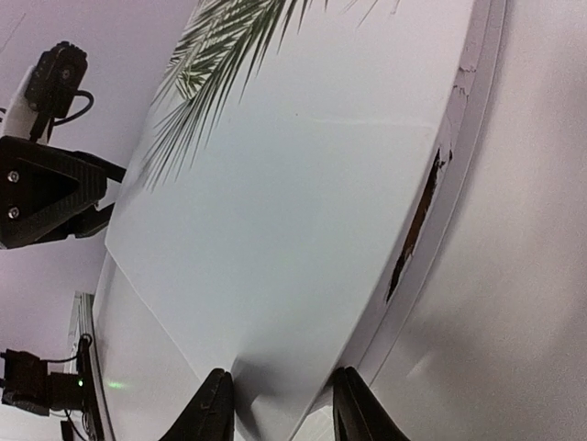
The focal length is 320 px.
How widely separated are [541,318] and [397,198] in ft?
0.19

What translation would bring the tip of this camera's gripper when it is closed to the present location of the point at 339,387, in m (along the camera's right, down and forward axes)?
(0.012, -0.005, -0.015)

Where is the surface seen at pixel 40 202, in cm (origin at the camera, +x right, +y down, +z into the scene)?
(-14.6, -1.1, 14.9)

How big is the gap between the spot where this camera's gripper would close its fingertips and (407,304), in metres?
0.04

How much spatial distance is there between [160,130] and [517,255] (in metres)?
0.18

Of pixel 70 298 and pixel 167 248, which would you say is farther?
pixel 70 298

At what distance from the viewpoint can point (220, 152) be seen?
0.12 metres

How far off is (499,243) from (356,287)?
0.05m

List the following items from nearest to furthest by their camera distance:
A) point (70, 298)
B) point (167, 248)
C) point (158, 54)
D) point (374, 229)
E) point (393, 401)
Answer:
point (374, 229) < point (393, 401) < point (167, 248) < point (158, 54) < point (70, 298)

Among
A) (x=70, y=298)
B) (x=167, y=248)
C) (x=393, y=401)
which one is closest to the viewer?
(x=393, y=401)

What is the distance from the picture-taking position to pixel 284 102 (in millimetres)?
98

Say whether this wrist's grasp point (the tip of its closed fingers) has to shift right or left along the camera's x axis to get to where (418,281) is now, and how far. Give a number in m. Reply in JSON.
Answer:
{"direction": "right", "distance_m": 0.041}

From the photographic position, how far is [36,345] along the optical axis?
1.635ft

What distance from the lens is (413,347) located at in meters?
0.10

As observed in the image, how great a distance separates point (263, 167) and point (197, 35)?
12.4 centimetres

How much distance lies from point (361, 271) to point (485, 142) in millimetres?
67

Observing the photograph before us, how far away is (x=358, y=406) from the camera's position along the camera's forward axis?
6.8 centimetres

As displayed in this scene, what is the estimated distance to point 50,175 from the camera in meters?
0.15

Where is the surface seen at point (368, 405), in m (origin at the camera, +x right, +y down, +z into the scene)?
(0.020, 0.046, 0.068)

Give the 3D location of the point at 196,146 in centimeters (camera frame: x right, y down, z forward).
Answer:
(-3.9, -3.2, 13.0)

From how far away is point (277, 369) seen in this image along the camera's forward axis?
0.263ft

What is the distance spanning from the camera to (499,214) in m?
0.09

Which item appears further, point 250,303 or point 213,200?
point 213,200

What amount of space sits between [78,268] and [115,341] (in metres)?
0.21

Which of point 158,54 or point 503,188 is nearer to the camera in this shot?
point 503,188

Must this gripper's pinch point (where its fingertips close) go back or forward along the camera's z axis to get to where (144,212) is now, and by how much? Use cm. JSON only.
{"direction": "forward", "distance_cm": 6.4}

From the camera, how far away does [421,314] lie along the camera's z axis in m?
0.10
